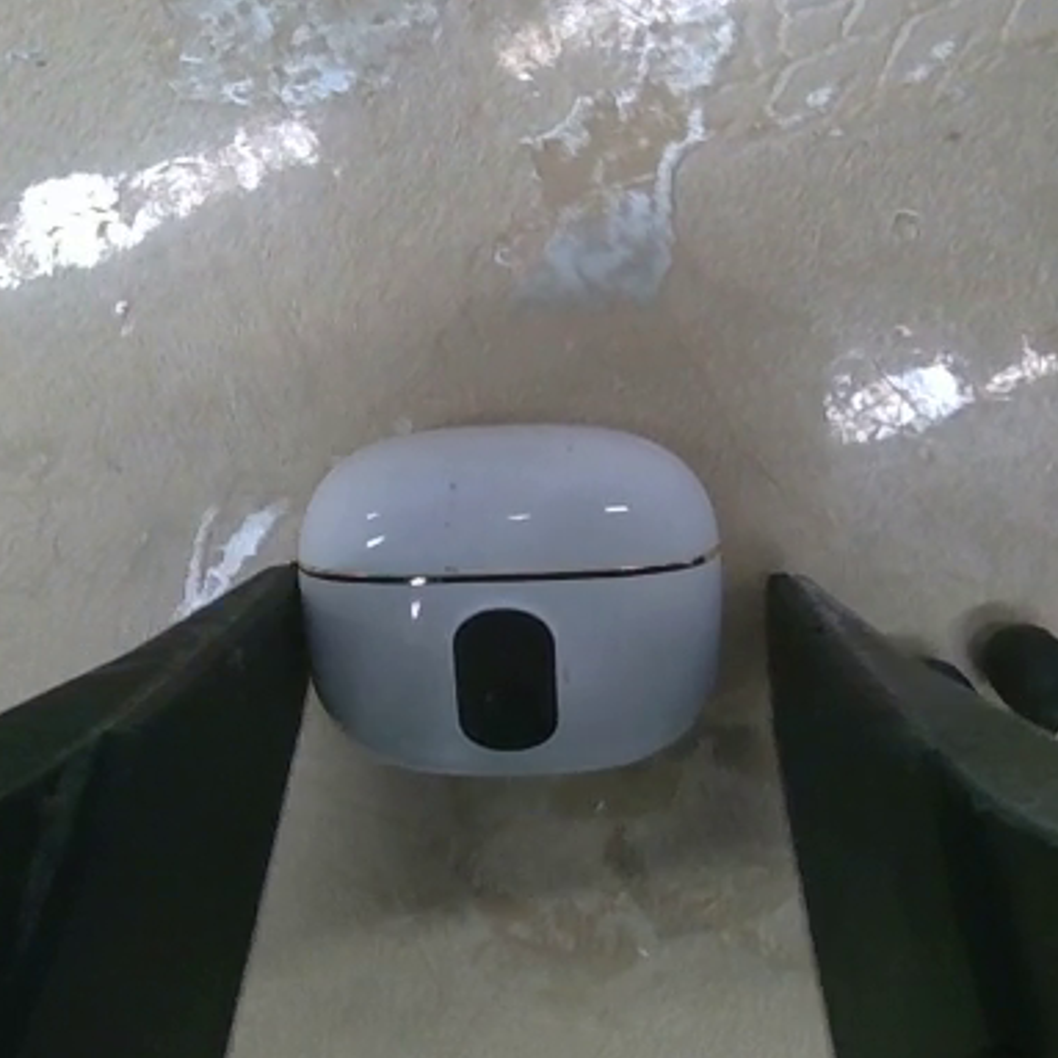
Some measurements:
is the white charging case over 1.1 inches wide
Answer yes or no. Yes.
